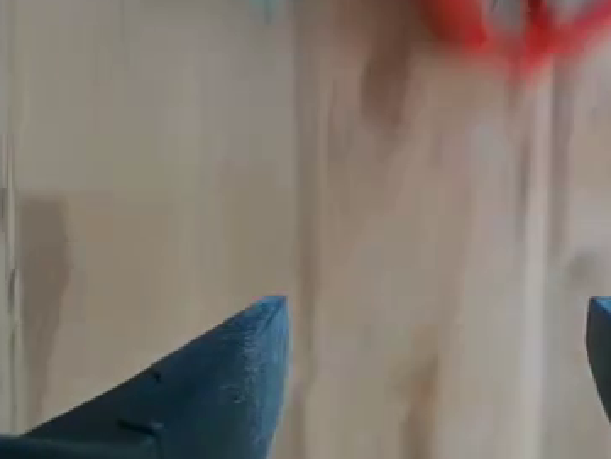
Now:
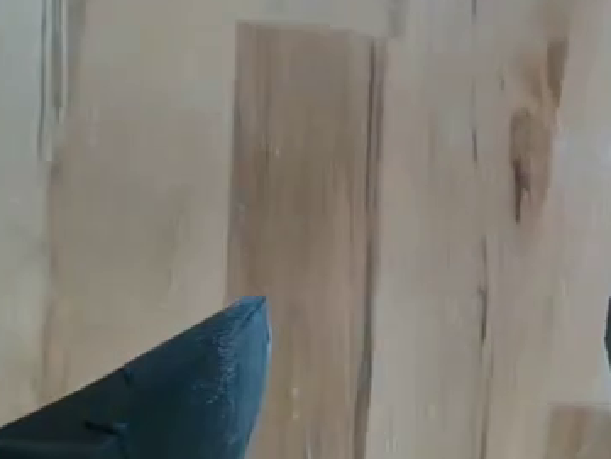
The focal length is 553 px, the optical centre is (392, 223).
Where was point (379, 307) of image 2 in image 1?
out of view
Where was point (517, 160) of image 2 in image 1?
[406, 456]
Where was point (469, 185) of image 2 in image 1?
out of view
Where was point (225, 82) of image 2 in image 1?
hidden
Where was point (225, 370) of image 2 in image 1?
on the gripper
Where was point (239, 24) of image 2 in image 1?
hidden
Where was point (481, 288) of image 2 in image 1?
out of view
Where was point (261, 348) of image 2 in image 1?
on the gripper
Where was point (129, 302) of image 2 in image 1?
out of view
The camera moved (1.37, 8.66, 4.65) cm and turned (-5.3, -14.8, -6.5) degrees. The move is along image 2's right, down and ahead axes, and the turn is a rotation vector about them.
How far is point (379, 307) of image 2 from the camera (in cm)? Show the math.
Match in image 1: out of view, so can't triangulate
Depth ≈ 16.0 cm
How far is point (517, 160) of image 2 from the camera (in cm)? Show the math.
Match in image 1: (406, 456)
Lens distortion: small
With the camera's turn undone = (406, 456) rotated by (5.3, 14.8, 6.5) degrees = (526, 413)
Shift in y = 413 − 160 = 253 px
Pixels from centre = 413 − 223 = 190 px
Depth = (focal length × move down − pixels from centre × move ahead) / shift = (553 × 8.66 − 190 × 4.65) / 253 = (4788.98 − 883.5) / 253 = 3905.48 / 253 = 15.4 cm
